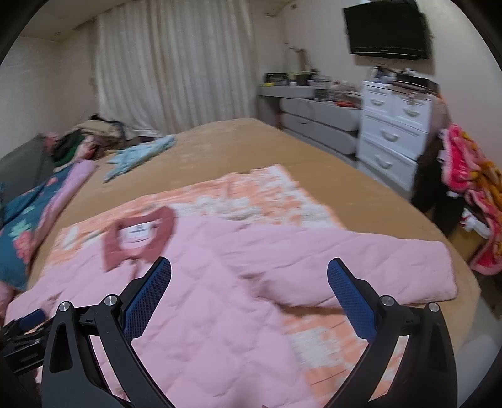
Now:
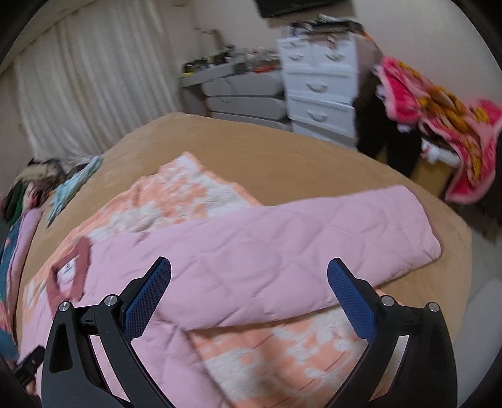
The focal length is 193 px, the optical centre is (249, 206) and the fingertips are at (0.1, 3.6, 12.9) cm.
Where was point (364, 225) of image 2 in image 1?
[413, 262]
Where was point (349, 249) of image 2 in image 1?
[402, 275]
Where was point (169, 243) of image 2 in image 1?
[274, 238]
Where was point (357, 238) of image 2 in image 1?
[407, 269]
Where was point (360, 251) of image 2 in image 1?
[408, 278]
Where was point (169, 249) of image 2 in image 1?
[274, 243]
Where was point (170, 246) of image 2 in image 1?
[275, 241]
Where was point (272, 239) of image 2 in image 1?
[357, 254]
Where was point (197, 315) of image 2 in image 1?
[306, 294]
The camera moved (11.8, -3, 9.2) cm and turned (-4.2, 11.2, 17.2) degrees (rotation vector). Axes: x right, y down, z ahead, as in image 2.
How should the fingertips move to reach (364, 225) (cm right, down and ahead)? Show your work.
In image 1: (413, 262)
Lens distortion: noticeable, but triangulation still works here
Without the rotation = (413, 262) rotated by (4.2, -11.2, -17.2) degrees = (362, 202)
Disparity in y = 202 − 225 = -23 px
Pixels from centre = 202 − 206 = -4 px
Depth = (focal length × move down − pixels from centre × move ahead) / disparity = (193 × (-3) − (-4) × 9.2) / (-23) = (-579 − (-36.8)) / (-23) = -542.2 / (-23) = 23.6 cm
Right of the camera ≈ 16.2 cm
Down from the camera ≈ 2.7 cm
From the fingertips = (right, down, depth) − fingertips = (16.2, 2.7, 23.6) − (0.1, 3.6, 12.9) = (16.1, -0.9, 10.7) cm
Between the fingers? no
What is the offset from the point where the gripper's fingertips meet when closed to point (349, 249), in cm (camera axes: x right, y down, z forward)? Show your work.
In image 1: (402, 275)
Lens distortion: noticeable, but triangulation still works here
Without the rotation = (402, 275) rotated by (4.2, -11.2, -17.2) degrees = (356, 216)
Disparity in y = 216 − 249 = -33 px
Pixels from centre = 216 − 206 = 10 px
Depth = (focal length × move down − pixels from centre × move ahead) / disparity = (193 × (-3) − 10 × 9.2) / (-33) = (-579 − 92) / (-33) = -671 / (-33) = 20.3 cm
Right of the camera ≈ 11.9 cm
Down from the camera ≈ 5.2 cm
From the fingertips = (right, down, depth) − fingertips = (11.9, 5.2, 20.3) − (0.1, 3.6, 12.9) = (11.8, 1.6, 7.4) cm
Between the fingers? no
